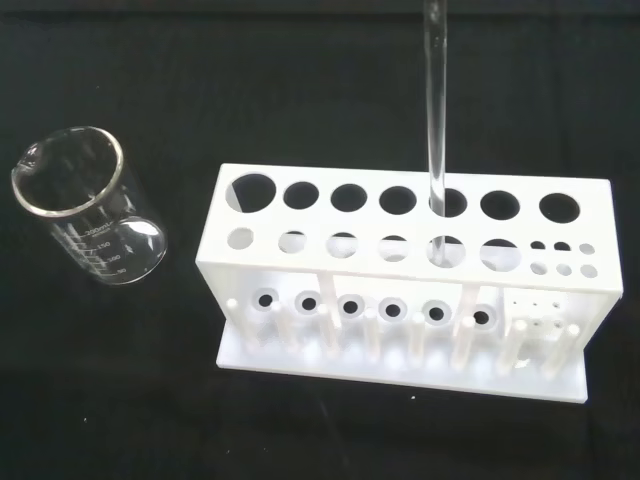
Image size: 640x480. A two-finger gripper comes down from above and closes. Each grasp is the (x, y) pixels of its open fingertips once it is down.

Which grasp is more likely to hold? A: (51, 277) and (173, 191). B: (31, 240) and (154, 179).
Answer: B

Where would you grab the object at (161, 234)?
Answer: [[21, 230], [144, 156]]

